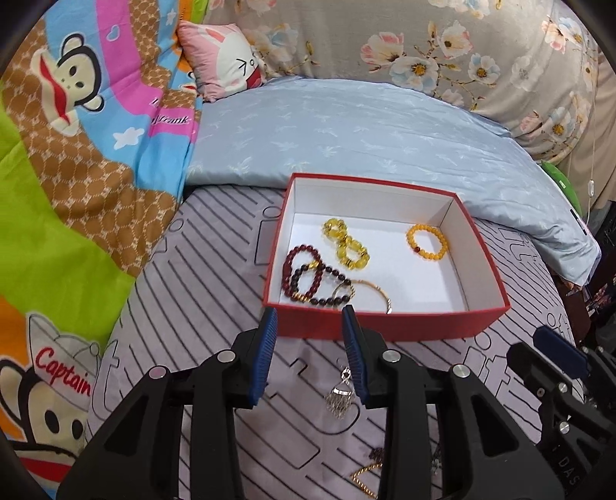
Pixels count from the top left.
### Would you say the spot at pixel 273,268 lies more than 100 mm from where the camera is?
Yes.

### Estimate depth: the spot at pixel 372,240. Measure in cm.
29.9 cm from the camera.

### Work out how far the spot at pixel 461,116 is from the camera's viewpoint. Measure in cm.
I'd estimate 75.2 cm.

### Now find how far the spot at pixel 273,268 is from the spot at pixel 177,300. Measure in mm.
124 mm

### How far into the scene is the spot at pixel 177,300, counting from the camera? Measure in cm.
Its depth is about 22.6 cm.

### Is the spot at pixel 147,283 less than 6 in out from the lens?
No.

